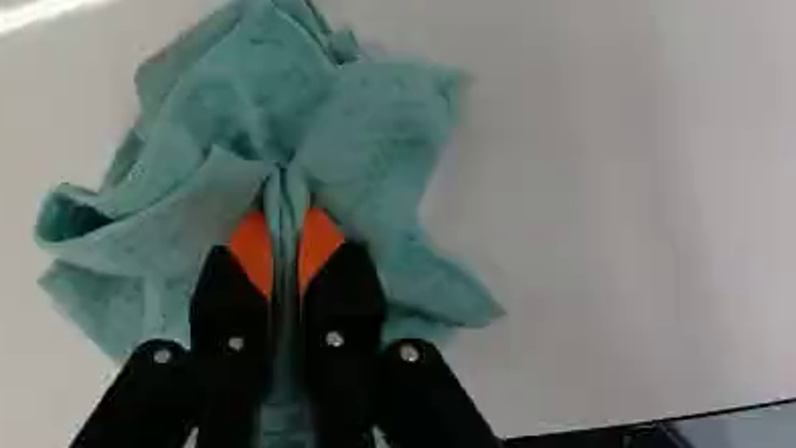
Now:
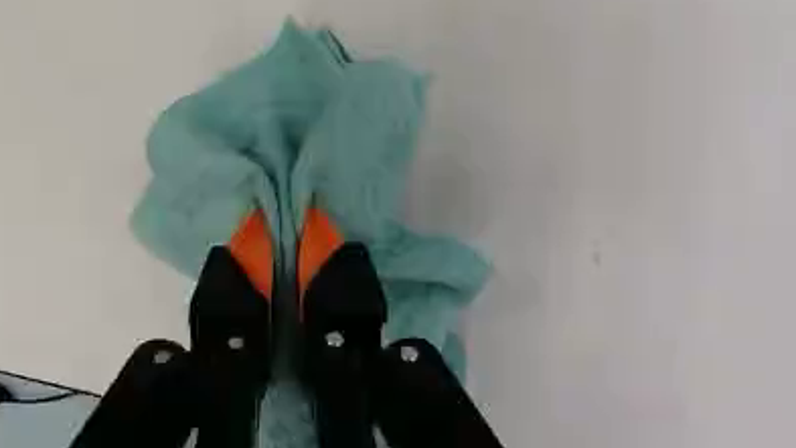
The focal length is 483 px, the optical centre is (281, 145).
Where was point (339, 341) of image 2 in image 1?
on the gripper
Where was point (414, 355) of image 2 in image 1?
on the gripper
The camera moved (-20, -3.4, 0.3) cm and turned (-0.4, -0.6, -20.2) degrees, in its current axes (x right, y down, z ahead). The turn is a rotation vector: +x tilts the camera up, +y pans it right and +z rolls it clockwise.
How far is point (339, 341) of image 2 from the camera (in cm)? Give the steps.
In image 1: it moves with the camera, so can't triangulate
Estimated depth: about 12.7 cm
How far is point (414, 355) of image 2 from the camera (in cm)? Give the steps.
In image 1: it moves with the camera, so can't triangulate
Estimated depth: about 12.2 cm
